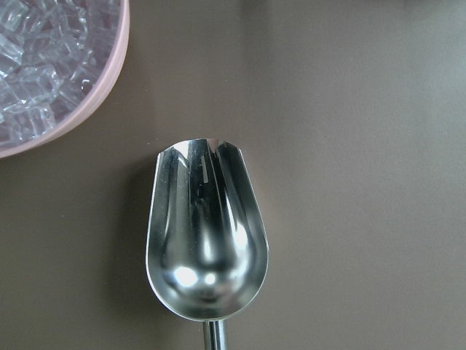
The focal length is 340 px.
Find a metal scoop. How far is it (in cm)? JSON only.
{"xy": [205, 240], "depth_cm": 28.5}
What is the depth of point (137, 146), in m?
0.305
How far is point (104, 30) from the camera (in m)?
0.241
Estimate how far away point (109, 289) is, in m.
0.309
